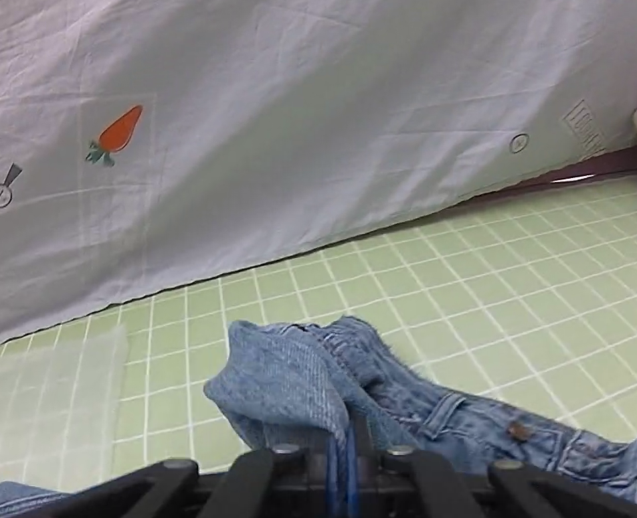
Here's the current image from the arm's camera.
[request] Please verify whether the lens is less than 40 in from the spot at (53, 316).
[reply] Yep
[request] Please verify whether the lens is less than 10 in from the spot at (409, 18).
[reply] Nope
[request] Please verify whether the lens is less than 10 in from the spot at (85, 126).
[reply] Nope
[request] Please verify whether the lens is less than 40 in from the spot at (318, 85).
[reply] Yep
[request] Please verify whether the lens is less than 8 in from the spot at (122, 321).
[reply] Nope
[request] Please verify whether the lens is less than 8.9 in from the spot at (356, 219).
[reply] Nope
